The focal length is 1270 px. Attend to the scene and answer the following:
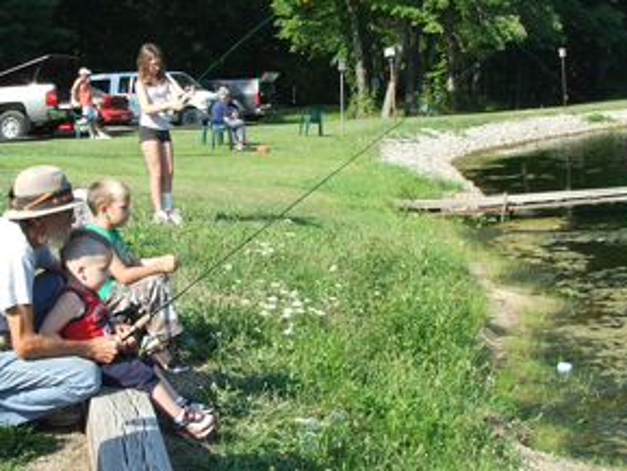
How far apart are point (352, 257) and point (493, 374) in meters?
2.00

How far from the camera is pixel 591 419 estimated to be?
7.64m

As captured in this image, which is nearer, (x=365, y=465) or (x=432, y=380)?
(x=365, y=465)

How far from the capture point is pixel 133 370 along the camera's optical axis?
493 cm

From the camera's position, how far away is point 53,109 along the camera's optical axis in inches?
997

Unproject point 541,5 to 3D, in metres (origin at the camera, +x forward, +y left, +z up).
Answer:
(42.95, -7.56, 7.67)

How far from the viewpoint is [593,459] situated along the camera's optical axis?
6.93 metres

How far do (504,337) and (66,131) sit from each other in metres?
18.8

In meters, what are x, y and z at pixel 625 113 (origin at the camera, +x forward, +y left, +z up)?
(41.59, -10.00, 3.91)

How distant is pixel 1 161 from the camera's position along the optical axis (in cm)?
1662

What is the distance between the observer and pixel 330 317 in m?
8.08

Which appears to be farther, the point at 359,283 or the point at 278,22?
the point at 278,22

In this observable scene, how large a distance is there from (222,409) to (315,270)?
3.67 m

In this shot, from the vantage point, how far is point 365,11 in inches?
1599

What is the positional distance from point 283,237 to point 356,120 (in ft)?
91.6

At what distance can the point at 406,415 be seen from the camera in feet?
20.8

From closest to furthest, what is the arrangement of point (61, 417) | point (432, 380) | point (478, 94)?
point (61, 417), point (432, 380), point (478, 94)

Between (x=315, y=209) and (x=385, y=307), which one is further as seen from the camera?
(x=315, y=209)

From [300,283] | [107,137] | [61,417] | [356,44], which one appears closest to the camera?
[61,417]

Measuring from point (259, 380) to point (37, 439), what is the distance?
1.55 metres

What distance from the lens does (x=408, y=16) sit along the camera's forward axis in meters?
39.3

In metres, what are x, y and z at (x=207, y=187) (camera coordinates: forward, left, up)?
(14.63, 1.23, 0.55)

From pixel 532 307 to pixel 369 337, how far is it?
3.32m
